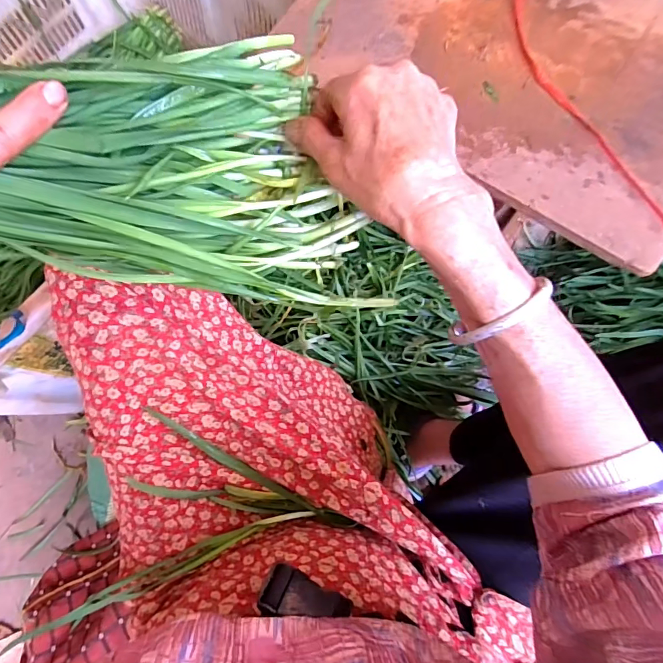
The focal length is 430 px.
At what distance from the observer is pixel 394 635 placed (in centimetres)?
25.6

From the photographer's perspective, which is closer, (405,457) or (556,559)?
(556,559)

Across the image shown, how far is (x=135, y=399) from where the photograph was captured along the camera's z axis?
356mm

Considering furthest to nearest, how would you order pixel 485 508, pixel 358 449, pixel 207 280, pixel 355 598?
pixel 358 449 → pixel 485 508 → pixel 355 598 → pixel 207 280

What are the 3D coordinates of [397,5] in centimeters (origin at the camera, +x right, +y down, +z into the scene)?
(6.2, -33.7, 50.0)

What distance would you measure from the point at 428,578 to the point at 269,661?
19.5 cm

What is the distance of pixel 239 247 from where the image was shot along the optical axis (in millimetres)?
281

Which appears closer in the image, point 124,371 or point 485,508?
point 124,371

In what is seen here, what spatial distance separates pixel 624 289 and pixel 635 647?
0.683 meters

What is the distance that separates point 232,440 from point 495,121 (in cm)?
40.4

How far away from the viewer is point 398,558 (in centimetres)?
38.2

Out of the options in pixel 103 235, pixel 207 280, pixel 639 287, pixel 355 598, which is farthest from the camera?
pixel 639 287

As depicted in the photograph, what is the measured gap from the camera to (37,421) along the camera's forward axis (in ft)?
2.358

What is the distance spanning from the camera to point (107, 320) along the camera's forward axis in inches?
13.65

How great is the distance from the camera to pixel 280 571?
0.299 meters

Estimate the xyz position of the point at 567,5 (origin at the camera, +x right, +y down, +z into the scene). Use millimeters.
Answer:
(232, -326, 509)

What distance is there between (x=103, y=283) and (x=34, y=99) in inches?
6.52

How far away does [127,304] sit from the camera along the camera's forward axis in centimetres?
35.0

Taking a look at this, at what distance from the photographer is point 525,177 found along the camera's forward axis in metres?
0.453

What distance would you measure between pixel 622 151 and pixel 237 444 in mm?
458

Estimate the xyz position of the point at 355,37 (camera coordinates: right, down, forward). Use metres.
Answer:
(0.019, -0.301, 0.487)

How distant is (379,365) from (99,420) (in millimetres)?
390

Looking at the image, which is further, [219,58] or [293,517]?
[293,517]
